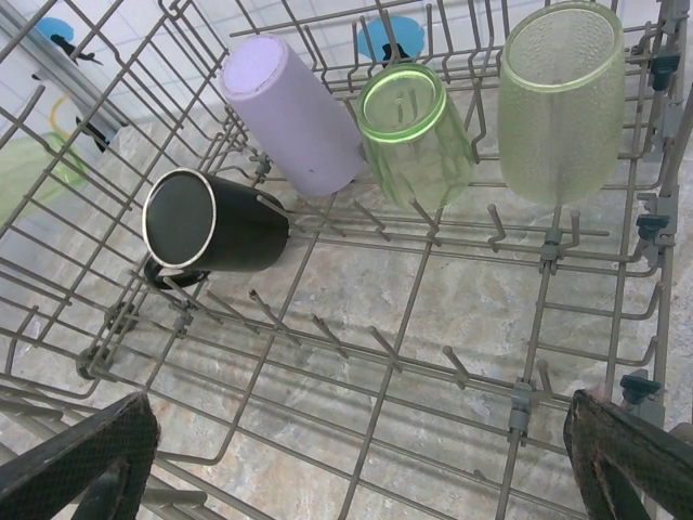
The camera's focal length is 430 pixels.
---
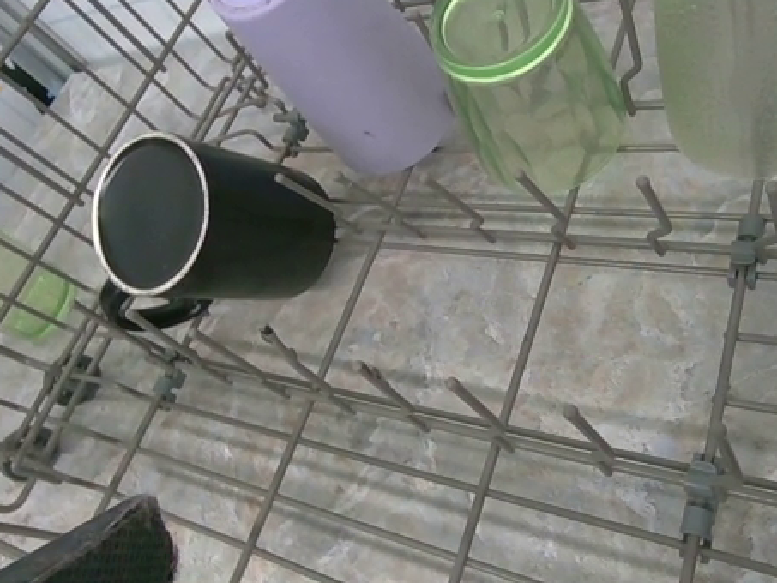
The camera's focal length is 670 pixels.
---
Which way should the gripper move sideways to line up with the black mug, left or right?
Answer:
left
